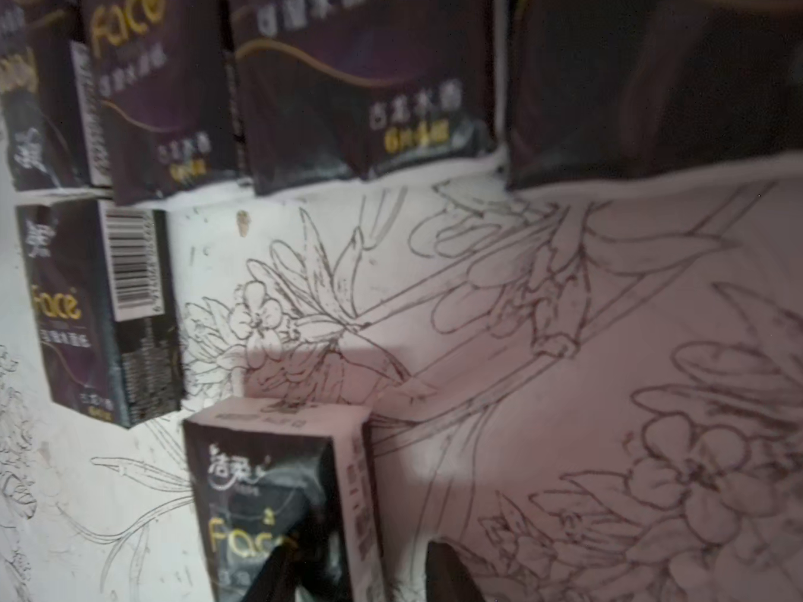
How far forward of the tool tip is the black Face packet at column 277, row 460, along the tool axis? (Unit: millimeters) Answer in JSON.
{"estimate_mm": 6}
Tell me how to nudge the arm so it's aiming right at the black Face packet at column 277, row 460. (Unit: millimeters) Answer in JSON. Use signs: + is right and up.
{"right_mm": -19, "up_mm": 26}
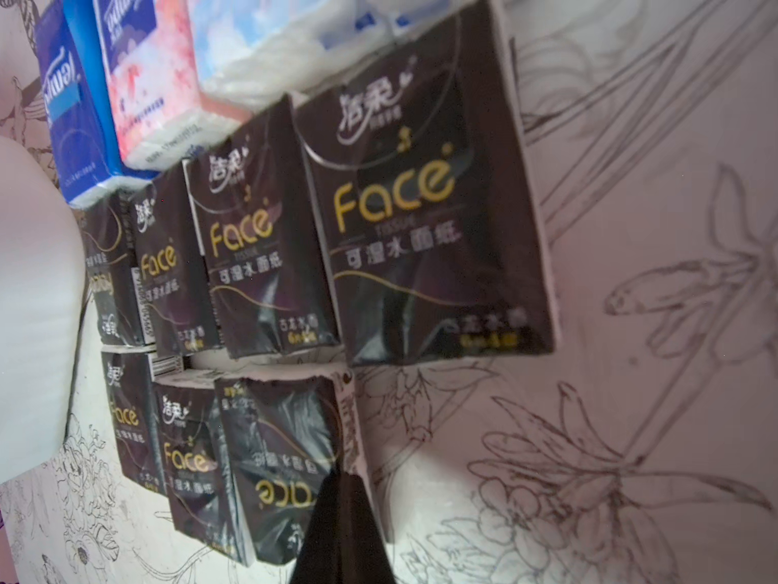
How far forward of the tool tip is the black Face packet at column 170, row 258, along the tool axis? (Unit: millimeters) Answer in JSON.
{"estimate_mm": 55}
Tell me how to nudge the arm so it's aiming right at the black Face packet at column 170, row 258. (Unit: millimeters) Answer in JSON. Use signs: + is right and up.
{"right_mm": -63, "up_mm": 45}
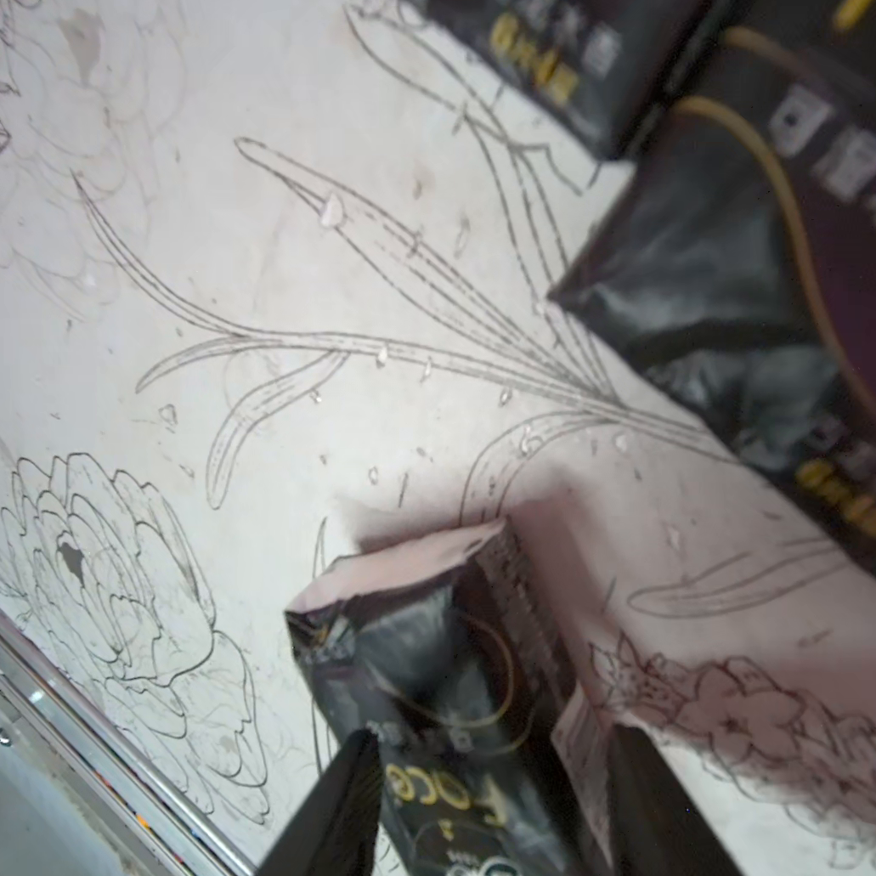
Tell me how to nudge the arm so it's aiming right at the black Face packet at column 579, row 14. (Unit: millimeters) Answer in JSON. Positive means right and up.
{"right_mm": 7, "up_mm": 97}
